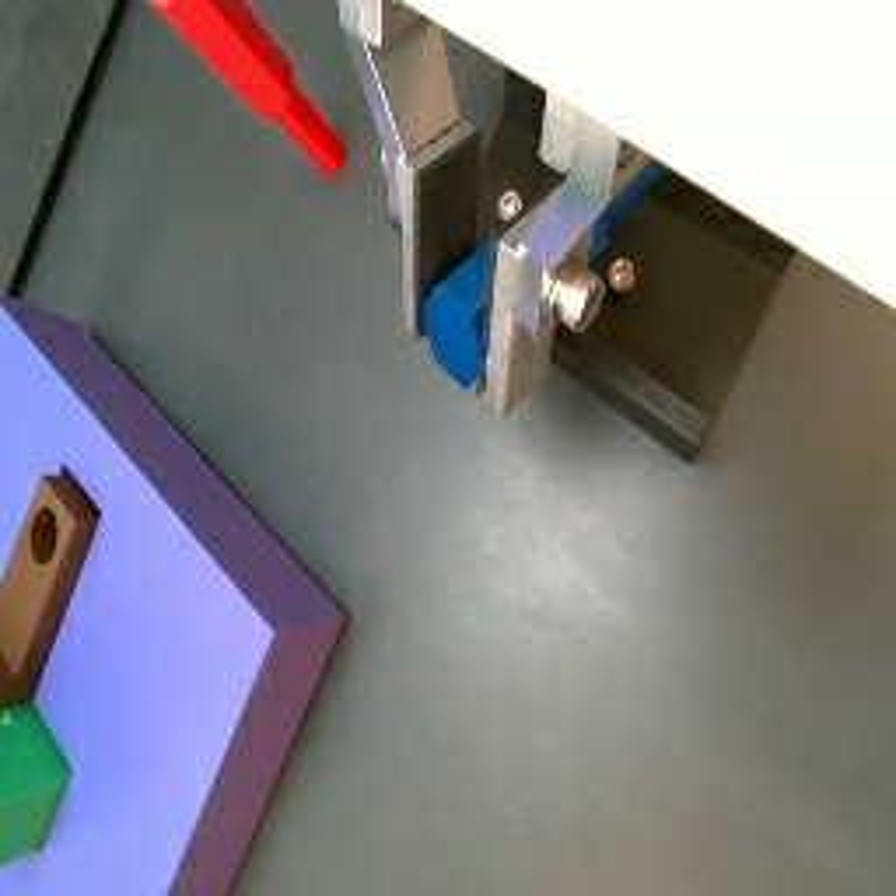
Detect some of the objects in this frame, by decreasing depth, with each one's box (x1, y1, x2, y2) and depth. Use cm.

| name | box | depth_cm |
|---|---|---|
| brown block with hole | [0, 472, 98, 707] | 23.3 |
| purple board | [0, 301, 343, 896] | 21.3 |
| red plastic peg | [150, 0, 346, 175] | 20.7 |

